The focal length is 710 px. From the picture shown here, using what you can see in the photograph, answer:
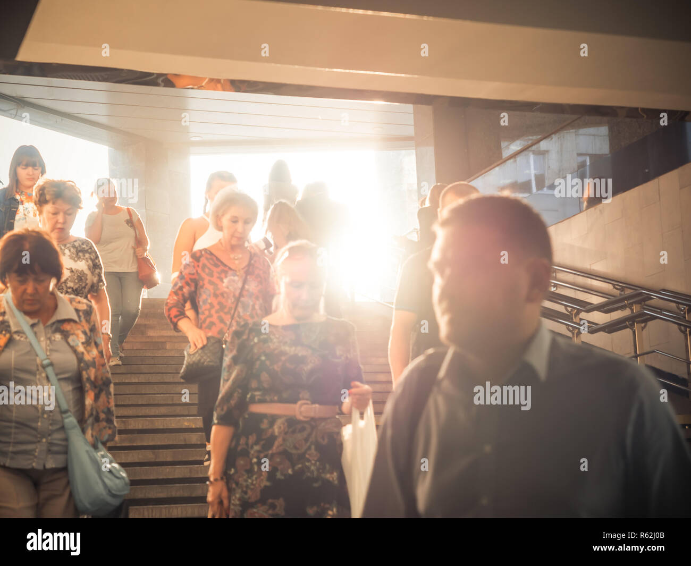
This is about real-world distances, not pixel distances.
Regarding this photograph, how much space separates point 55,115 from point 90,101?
90 centimetres

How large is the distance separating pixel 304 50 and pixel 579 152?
3.93 meters

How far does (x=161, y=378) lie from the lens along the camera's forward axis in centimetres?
591

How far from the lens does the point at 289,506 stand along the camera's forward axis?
293cm

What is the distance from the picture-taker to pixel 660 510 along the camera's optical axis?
1828 mm

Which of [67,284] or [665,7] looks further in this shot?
[665,7]

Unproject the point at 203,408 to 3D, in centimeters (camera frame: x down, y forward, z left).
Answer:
(68, 384, 77)

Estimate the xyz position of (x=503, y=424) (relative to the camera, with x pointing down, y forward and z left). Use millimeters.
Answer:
(415, 2076, -464)

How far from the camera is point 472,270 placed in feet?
6.93

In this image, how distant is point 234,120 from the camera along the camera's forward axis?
13.8 metres

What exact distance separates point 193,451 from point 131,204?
33.6ft

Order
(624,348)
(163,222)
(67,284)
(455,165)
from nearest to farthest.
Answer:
(67,284) → (624,348) → (455,165) → (163,222)

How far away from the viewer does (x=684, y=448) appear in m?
1.81

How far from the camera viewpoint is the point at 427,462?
6.69 feet

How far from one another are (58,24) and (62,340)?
7.73 ft

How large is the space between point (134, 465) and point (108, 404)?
4.45ft

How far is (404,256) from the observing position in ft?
19.6

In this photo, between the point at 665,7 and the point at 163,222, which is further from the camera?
the point at 163,222

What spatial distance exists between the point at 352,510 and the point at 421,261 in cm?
131

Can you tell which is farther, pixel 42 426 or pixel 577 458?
pixel 42 426

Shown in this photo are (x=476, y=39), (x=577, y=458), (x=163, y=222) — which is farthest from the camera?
(x=163, y=222)

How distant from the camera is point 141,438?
4.77 m

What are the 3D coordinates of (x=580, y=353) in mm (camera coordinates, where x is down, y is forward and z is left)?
(203, 2027, -674)
